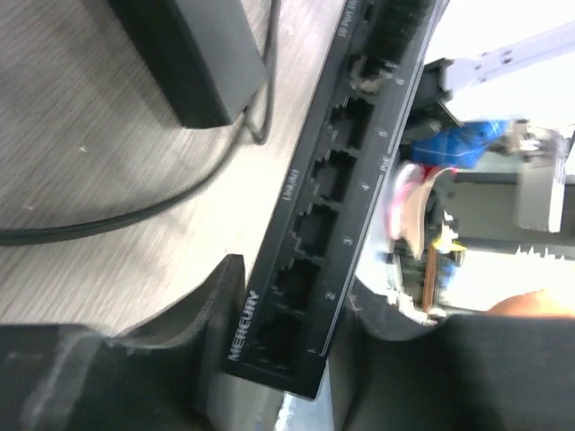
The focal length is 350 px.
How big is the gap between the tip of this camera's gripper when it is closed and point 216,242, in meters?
0.12

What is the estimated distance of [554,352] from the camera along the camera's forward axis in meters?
0.03

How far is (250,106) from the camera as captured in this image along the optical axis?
0.29 meters

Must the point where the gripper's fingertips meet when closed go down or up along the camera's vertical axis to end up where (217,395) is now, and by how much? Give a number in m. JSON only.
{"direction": "down", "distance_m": 0.028}

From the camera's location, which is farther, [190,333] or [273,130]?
[273,130]

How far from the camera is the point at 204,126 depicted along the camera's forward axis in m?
0.21

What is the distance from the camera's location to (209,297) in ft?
0.31

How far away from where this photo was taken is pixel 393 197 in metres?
0.86

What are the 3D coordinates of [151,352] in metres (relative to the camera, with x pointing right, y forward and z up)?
(-0.018, 0.046, -0.018)

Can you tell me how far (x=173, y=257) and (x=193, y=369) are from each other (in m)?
0.16

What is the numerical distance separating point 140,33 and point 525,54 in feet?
1.22

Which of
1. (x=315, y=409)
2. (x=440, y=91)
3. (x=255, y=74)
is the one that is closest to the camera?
(x=255, y=74)

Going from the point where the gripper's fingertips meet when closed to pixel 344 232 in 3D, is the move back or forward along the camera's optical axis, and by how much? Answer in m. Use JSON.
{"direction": "back", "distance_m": 0.053}

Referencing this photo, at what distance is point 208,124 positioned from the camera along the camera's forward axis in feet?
0.70

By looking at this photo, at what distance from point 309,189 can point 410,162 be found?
76.4cm

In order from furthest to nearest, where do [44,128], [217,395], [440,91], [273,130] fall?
[440,91], [273,130], [44,128], [217,395]

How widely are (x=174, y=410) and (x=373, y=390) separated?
0.04 meters

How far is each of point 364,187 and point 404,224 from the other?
83.5 centimetres

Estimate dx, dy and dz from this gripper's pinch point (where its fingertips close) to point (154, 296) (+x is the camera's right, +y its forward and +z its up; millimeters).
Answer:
(-75, 55, -28)

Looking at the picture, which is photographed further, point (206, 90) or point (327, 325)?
point (206, 90)

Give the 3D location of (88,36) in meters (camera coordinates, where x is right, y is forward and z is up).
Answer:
(-0.091, 0.160, 0.083)

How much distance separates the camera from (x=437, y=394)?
43 mm

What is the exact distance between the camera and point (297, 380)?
9.4 centimetres

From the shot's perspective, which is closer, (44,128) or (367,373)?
(367,373)

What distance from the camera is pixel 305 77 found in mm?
390

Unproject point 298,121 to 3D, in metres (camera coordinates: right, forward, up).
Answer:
(0.011, 0.379, 0.103)

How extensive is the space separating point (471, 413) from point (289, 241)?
0.216ft
